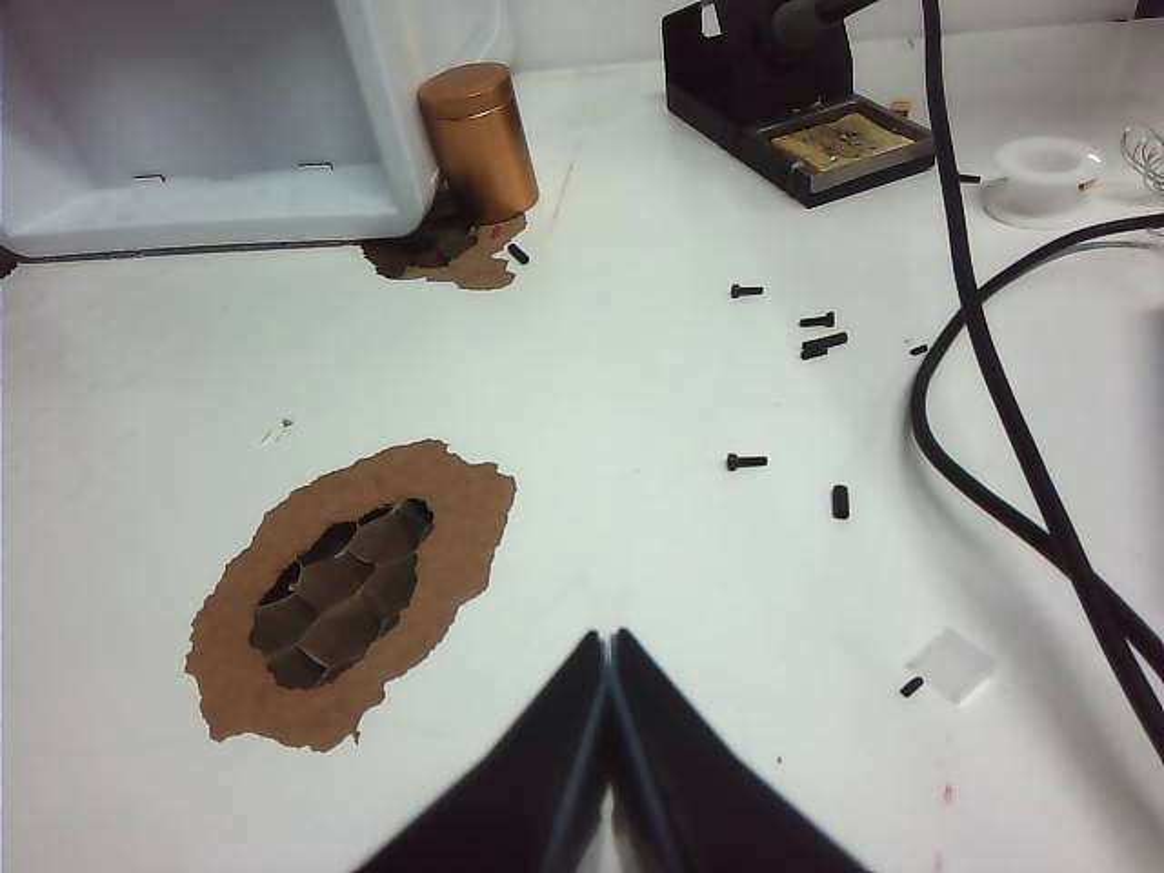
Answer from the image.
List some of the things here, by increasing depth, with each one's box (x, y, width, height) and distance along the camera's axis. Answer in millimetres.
1. clear plastic square: [908, 629, 87, 75]; 222 mm
2. black screw: [831, 484, 18, 36]; 265 mm
3. copper metal canister: [418, 62, 120, 162]; 403 mm
4. white plastic bin: [0, 0, 513, 256]; 449 mm

